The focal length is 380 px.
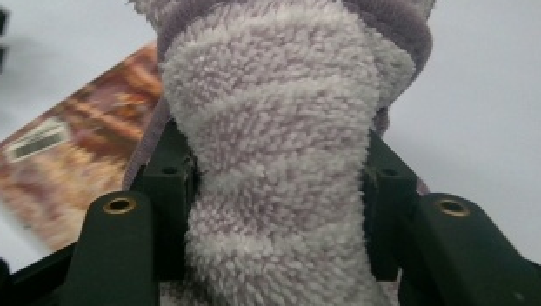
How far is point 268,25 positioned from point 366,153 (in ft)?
0.110

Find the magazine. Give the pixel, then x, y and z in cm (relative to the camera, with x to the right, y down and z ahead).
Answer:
[80,150], at (-12.3, -0.1, 23.5)

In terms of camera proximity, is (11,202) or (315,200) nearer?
(315,200)

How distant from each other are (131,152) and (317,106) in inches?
7.46

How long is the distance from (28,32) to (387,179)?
0.380 meters

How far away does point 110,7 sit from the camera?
363 millimetres

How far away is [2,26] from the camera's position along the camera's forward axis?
285mm

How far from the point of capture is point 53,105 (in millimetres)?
270

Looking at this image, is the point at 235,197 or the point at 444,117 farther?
the point at 444,117

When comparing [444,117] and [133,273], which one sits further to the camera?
[444,117]

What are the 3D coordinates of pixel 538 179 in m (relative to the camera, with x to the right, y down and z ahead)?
(0.159, 0.016, 0.243)

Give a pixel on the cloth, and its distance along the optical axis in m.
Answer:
(282, 98), 0.073 m

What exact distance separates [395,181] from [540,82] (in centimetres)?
29.3

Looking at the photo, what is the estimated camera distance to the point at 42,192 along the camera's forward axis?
0.214 meters

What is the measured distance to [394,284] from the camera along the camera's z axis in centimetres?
8.0

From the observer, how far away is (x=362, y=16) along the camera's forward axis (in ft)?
0.268

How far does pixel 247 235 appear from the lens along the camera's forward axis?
0.072m

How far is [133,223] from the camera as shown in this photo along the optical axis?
62 mm

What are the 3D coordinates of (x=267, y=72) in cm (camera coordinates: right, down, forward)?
(-0.1, -1.6, 7.4)
